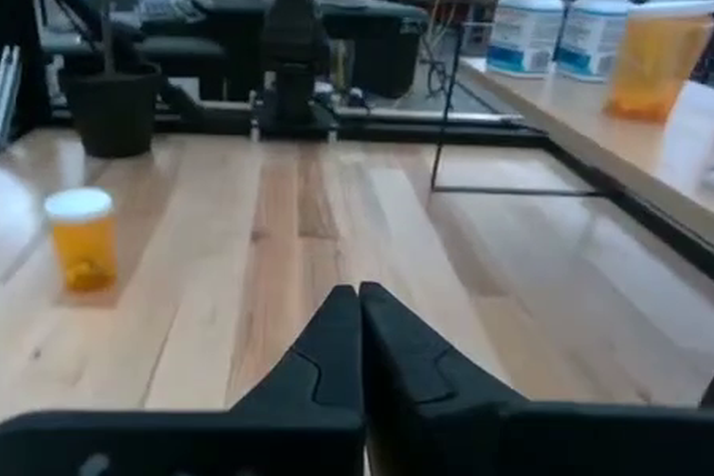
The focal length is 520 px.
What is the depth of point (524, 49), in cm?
42.9
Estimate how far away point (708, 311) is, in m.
0.39
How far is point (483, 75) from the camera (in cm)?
45.2
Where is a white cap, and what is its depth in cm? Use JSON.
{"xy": [75, 207], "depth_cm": 36.2}
